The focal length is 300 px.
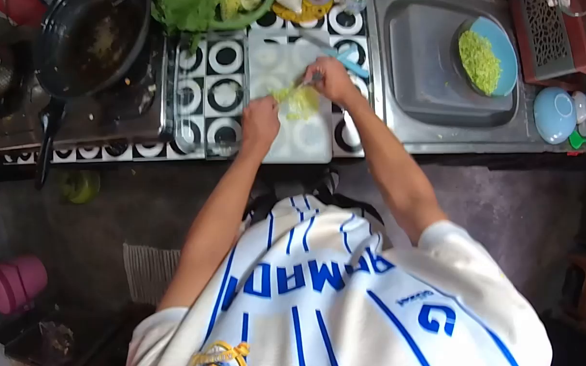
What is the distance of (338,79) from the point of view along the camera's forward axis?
56.7 cm

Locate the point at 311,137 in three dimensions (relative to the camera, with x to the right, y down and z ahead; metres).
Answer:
(0.044, -0.105, 0.688)

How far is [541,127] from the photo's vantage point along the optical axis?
0.71m

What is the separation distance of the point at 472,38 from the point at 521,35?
0.28 meters

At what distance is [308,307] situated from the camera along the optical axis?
287 mm

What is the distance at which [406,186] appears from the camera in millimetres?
427

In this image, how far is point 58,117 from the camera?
17.46 inches

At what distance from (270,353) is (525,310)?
237 millimetres

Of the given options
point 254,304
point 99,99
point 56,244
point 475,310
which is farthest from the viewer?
point 56,244

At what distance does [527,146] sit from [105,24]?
1220mm

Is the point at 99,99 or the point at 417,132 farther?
the point at 417,132

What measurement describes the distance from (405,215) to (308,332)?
0.759 ft

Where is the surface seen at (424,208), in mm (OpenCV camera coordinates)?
(188, 39, 394)

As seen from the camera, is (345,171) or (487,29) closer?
(487,29)

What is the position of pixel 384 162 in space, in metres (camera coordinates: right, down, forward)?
(0.146, -0.031, 0.461)

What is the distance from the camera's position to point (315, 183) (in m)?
1.58

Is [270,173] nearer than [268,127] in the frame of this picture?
No

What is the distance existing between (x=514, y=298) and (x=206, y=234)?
1.284 feet

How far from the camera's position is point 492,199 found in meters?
1.63

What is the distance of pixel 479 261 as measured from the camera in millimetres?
280

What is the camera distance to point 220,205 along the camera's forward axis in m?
0.45

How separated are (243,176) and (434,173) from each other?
137.6cm

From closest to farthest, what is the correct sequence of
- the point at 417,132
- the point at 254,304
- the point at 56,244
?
the point at 254,304
the point at 417,132
the point at 56,244
